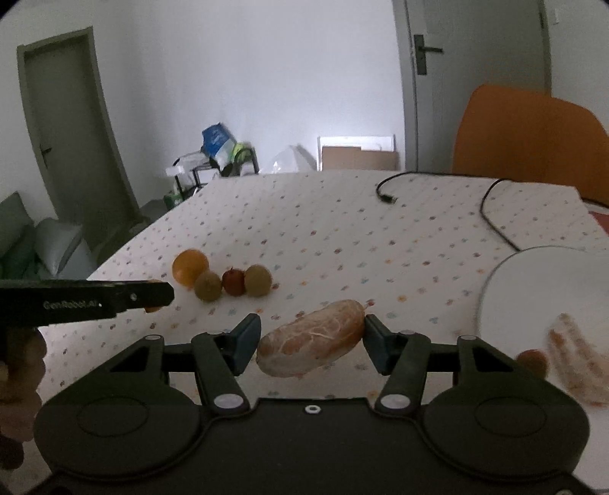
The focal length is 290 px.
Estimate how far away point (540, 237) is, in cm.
25.0
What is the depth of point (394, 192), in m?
0.380
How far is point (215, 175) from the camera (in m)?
1.827
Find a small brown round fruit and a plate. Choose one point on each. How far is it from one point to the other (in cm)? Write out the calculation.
Small brown round fruit: at (259, 279), depth: about 24.1 cm
Plate: at (538, 284), depth: about 17.2 cm
Offset in the image plane: about 22.4 cm
Depth offset = 24.1 - 17.2 = 6.9 cm
Distance = sqrt(offset in the image plane^2 + depth offset^2) = sqrt(22.4^2 + 6.9^2) = 23.4 cm
